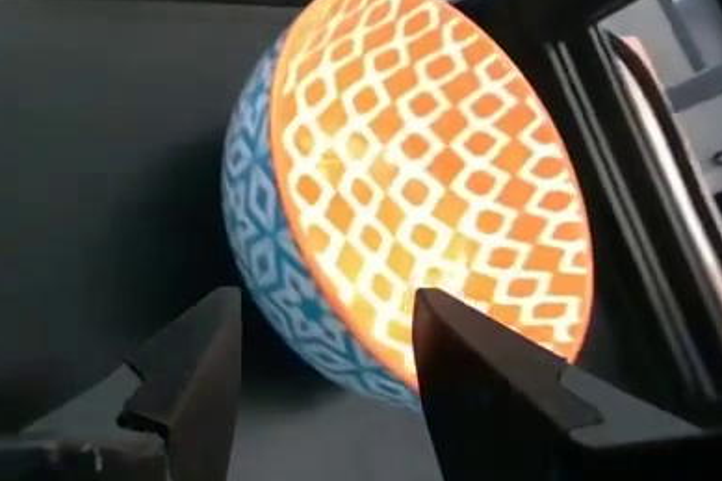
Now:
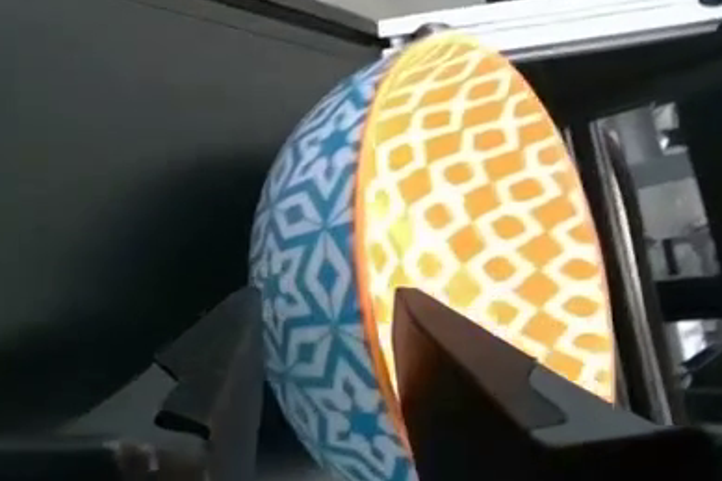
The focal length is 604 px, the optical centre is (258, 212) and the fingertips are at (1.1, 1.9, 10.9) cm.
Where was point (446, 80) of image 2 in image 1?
[378, 23]
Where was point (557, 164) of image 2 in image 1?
[507, 76]
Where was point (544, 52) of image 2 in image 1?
out of view
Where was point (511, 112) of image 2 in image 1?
[450, 37]
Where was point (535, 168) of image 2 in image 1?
[488, 84]
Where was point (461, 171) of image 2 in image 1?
[425, 102]
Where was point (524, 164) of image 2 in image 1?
[477, 83]
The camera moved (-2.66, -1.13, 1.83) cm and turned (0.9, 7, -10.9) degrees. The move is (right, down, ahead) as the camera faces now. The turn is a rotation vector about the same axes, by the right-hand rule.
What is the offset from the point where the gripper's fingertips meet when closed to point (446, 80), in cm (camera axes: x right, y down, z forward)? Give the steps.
Same point in image 1: (378, 23)
Lens distortion: small
Without the rotation = (378, 23) rotated by (-0.9, -7, 10.9) degrees = (334, 55)
Shift in x = 334 - 446 = -112 px
Pixels from centre = 334 - 258 = 76 px
Depth = (focal length · move right - pixels from centre · move ahead) / shift = (604 · (-2.66) - 76 · 1.83) / (-112) = (-1606.64 - 139.08) / (-112) = -1745.72 / (-112) = 15.6 cm
Right of the camera = (x - centre x) · depth / focal length = (446 - 258) · 15.6 / 604 = 4.9 cm
Down from the camera = (y - centre y) · depth / focal length = (80 - 212) · 15.6 / 604 = -3.4 cm
From the fingertips = (right, down, depth) - fingertips = (4.9, -3.4, 15.6) - (1.1, 1.9, 10.9) = (3.8, -5.3, 4.7) cm
If I closed now, would that point be between the fingertips? no
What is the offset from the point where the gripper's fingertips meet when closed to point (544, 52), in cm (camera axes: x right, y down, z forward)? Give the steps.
Same point in image 1: out of view, so can't triangulate
Depth ≈ 24.1 cm
Right of the camera = (x - centre x) · depth / focal length = (544 - 258) · 24.1 / 604 = 11.4 cm
Down from the camera = (y - centre y) · depth / focal length = (52 - 212) · 24.1 / 604 = -6.4 cm
From the fingertips = (right, down, depth) - fingertips = (11.4, -6.4, 24.1) - (1.1, 1.9, 10.9) = (10.3, -8.3, 13.2) cm
If I closed now, would that point be between the fingertips? no
